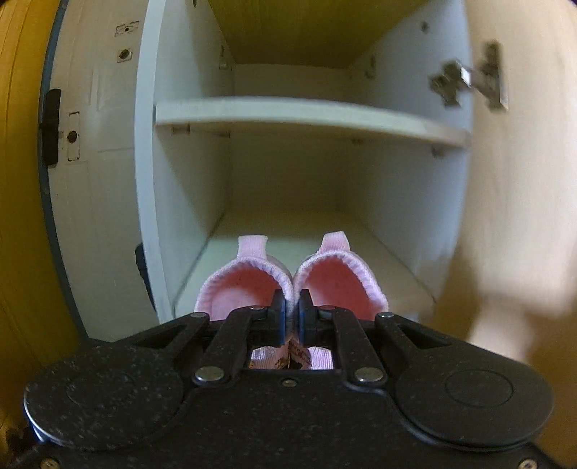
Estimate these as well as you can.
Comparing the surface at column 488, row 380 and the surface at column 75, row 219, the more distant object is the surface at column 75, row 219.
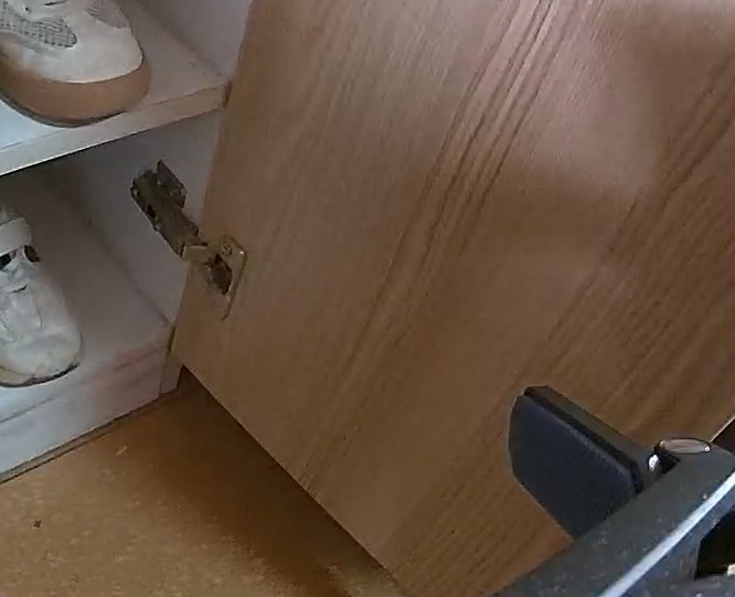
Comparing the surface at column 702, row 307 and the surface at column 455, row 565, the more distant object is the surface at column 455, row 565.
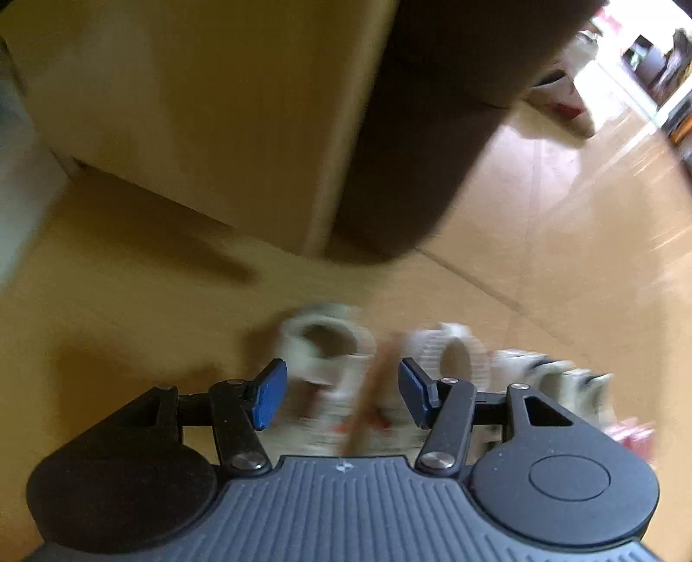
Comparing the surface at column 89, row 418 and the surface at column 478, row 196, the more distant object is the surface at column 478, row 196.
